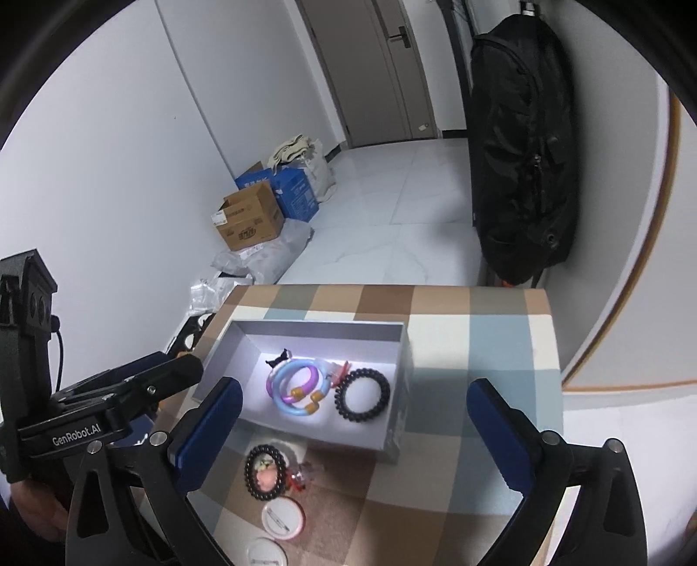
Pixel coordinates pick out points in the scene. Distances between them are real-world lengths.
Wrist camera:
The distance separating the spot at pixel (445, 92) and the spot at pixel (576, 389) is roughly 227.6 centimeters.
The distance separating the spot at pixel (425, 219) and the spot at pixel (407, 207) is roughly 15.7 centimeters.
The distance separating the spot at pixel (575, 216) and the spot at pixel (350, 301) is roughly 36.7 centimeters.
